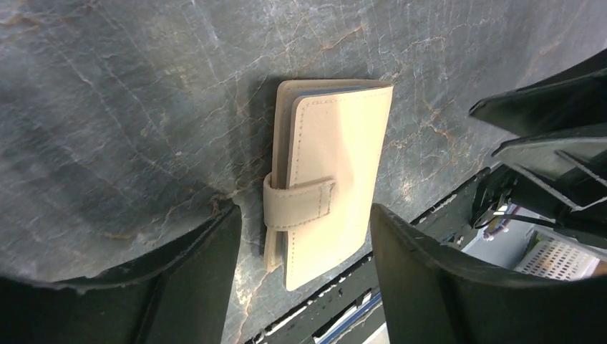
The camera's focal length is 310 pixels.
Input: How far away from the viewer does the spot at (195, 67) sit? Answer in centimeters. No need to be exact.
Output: approximately 12 centimeters
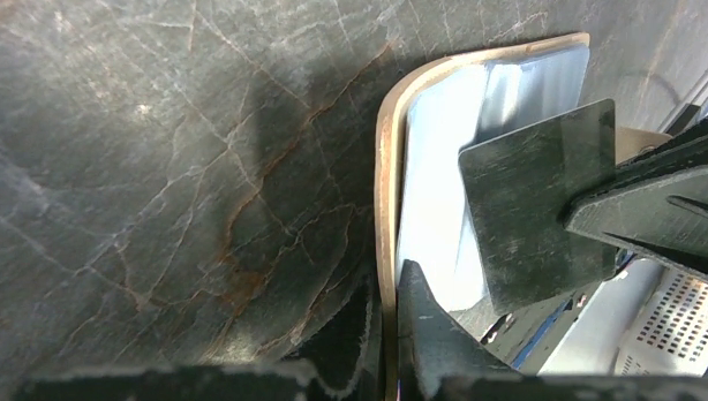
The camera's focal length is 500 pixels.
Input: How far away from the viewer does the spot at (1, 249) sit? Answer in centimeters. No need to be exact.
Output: approximately 8 centimeters
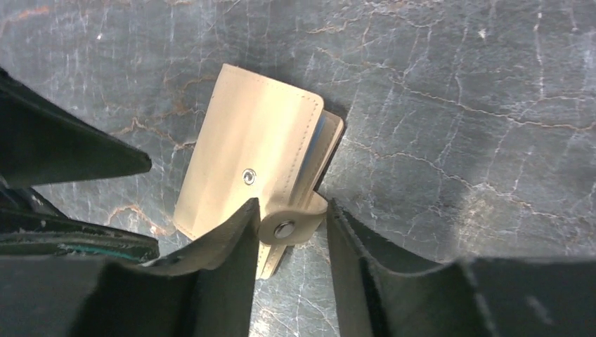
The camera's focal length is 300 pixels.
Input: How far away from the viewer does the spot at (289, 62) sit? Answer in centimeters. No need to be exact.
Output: approximately 17 centimeters
